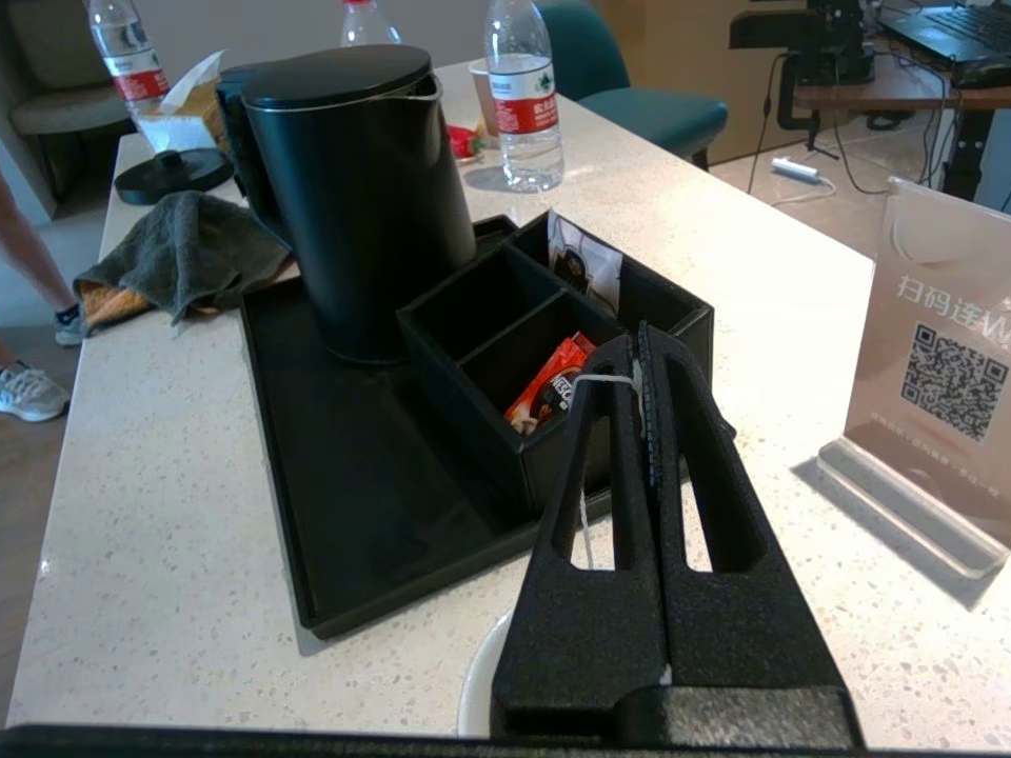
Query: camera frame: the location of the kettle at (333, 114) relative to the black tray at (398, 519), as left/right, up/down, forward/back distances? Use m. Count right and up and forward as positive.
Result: (-0.044, 0.232, 0.021)
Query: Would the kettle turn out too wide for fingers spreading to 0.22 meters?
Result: No.
